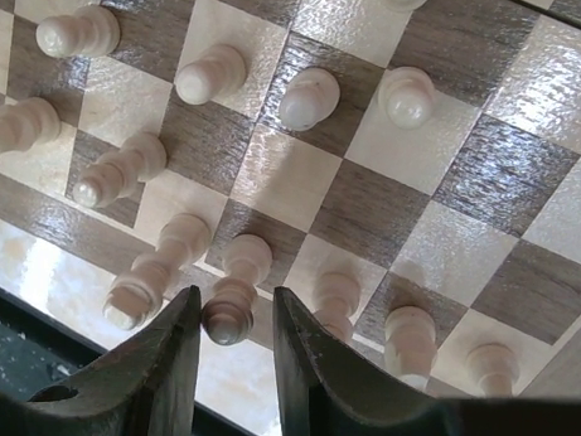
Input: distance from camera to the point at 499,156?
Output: 153 millimetres.
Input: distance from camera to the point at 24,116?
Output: 159 millimetres.
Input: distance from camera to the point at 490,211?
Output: 160 millimetres.
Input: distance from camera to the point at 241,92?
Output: 160 millimetres.
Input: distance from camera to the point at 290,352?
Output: 97 millimetres.
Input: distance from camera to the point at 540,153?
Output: 150 millimetres.
